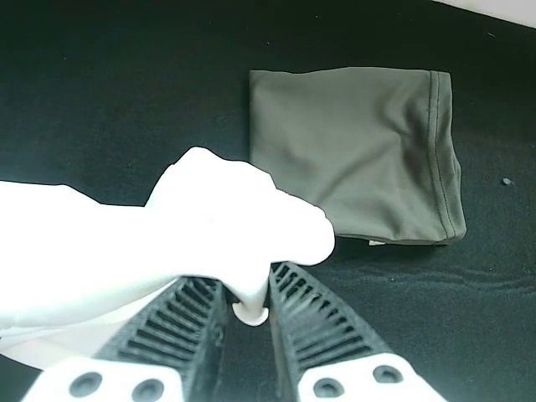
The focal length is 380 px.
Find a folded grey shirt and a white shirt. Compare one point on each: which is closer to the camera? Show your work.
Folded grey shirt: pixel (352, 151), depth ≈ 31.3 cm
White shirt: pixel (234, 226), depth ≈ 12.5 cm
Comparison: 12.5 < 31.3
Answer: white shirt
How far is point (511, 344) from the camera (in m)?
0.309
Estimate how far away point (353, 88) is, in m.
0.328
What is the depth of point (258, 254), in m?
0.122
